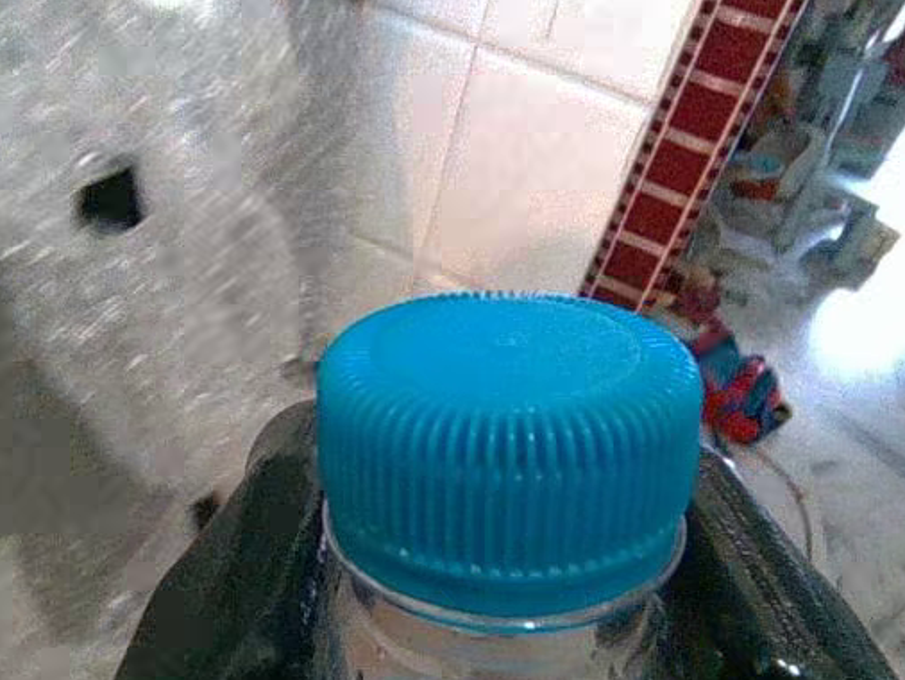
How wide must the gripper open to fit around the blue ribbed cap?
32 millimeters
